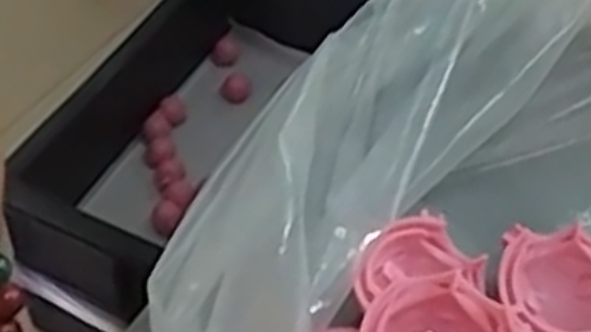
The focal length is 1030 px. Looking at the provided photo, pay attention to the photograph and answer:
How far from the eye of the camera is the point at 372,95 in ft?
0.802

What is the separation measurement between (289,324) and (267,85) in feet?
3.231

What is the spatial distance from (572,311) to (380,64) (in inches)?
2.92

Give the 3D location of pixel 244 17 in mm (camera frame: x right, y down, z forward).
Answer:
(-57, -167, 1157)

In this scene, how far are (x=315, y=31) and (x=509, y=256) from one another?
91.9 centimetres

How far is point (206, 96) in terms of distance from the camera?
1137 millimetres

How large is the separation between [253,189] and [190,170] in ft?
2.835

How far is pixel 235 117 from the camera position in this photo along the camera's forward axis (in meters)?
1.129

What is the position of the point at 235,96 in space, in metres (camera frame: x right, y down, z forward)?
(-0.066, -0.076, 1.134)

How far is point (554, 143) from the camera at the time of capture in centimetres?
25.1

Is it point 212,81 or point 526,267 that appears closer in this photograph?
point 526,267

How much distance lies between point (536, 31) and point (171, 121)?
859mm

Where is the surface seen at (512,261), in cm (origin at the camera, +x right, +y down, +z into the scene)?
(4.7, 2.1, 22.2)

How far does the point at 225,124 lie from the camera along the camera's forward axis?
3.696 ft

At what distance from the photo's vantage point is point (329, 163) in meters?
0.225

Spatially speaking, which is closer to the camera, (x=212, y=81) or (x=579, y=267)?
(x=579, y=267)

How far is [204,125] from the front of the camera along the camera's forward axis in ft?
3.693

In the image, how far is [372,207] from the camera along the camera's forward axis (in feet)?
0.701

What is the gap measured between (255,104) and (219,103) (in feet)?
0.131

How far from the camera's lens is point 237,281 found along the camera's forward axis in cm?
20.3
